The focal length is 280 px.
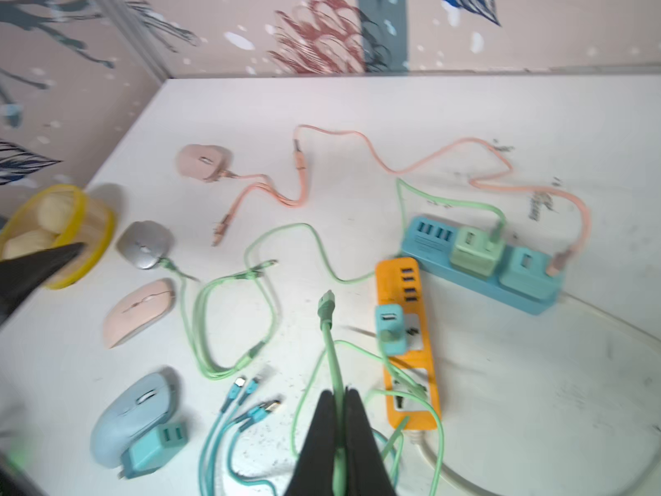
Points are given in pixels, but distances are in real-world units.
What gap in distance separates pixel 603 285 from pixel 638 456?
0.141 meters

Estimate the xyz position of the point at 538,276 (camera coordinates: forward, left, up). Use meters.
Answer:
(0.232, -0.178, -0.022)

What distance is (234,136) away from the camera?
0.546 m

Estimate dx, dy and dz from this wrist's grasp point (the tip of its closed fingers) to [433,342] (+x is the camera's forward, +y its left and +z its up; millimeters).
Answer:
(207, -110, -47)

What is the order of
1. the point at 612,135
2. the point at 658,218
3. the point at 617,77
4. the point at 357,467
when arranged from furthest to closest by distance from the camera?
1. the point at 617,77
2. the point at 612,135
3. the point at 658,218
4. the point at 357,467

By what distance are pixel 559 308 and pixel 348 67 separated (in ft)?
1.741

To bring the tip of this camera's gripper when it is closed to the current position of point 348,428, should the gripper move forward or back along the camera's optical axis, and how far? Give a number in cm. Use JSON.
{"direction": "back", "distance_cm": 2.2}

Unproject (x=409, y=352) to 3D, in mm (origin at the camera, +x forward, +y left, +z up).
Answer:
(277, -79, -97)

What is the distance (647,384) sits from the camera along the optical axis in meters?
0.241

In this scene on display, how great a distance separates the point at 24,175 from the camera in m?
0.565

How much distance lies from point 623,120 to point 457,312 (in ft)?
1.078

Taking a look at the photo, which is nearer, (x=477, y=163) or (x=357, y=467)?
(x=357, y=467)

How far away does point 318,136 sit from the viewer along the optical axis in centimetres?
48.5

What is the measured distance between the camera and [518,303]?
0.280m

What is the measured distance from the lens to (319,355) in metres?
0.331

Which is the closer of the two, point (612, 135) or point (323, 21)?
point (612, 135)

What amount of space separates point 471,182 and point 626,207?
0.165 metres

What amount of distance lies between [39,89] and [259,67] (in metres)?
0.428

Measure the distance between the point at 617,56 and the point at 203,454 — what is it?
74.9 centimetres

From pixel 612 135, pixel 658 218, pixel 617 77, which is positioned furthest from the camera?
pixel 617 77

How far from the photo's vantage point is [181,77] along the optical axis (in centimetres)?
74.9

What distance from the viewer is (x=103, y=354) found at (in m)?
0.412

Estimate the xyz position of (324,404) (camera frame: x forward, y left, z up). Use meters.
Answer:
(0.082, 0.002, -0.043)

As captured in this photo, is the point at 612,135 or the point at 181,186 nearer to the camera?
the point at 612,135

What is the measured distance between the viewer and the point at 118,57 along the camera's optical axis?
0.663 metres

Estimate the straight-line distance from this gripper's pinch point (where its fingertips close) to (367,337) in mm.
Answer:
237

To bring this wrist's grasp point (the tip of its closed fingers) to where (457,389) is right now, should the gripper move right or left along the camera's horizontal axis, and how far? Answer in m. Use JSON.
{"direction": "right", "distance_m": 0.125}
